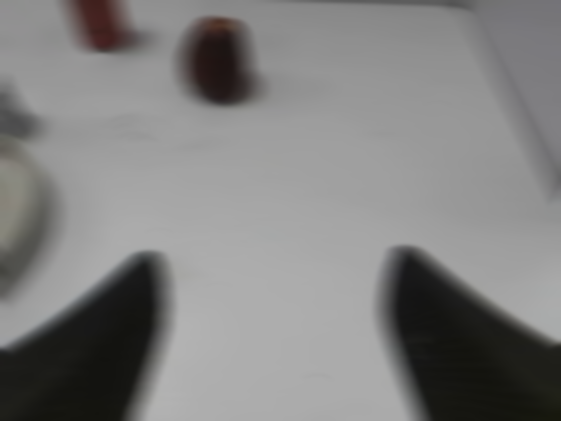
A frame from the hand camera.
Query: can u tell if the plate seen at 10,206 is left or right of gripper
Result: left
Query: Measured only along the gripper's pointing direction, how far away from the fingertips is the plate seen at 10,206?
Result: 238 millimetres
